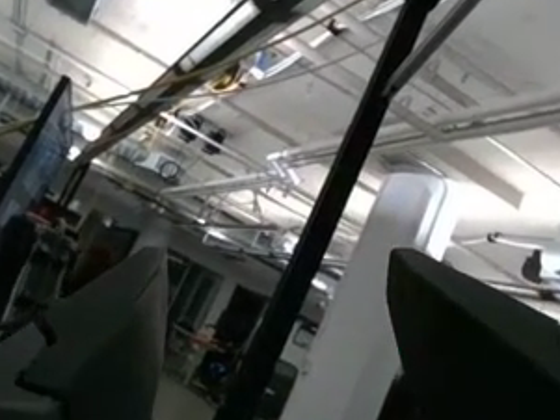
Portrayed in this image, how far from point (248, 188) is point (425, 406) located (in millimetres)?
5441

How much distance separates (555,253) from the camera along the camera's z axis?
457.7 centimetres

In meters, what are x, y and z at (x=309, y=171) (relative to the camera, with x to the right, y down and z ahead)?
(0.248, -0.341, 5.319)

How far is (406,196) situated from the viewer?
14.220ft

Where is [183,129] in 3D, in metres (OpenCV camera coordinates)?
(-0.893, -0.743, 5.435)

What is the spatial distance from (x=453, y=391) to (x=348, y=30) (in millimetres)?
3589

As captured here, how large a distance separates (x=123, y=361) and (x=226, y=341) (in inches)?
208.94

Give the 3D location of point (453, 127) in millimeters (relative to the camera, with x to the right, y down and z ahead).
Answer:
(1035, -506, 3719)

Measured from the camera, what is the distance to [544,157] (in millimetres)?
3901

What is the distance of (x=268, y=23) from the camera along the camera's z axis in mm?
2363

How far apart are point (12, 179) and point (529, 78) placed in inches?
115.23

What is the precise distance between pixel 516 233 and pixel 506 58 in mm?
2013

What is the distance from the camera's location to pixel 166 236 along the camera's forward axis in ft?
18.050

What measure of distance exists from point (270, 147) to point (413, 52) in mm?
4583

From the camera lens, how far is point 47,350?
6.5cm

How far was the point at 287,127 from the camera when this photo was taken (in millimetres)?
5089

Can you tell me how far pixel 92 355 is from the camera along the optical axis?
6.5 centimetres

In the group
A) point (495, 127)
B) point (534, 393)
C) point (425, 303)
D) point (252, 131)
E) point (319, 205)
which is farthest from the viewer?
point (252, 131)

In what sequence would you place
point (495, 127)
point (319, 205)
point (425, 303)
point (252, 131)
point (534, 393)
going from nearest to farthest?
point (534, 393) → point (425, 303) → point (319, 205) → point (495, 127) → point (252, 131)

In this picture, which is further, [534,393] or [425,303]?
[425,303]

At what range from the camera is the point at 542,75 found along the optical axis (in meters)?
3.252

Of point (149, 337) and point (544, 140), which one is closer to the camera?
point (149, 337)
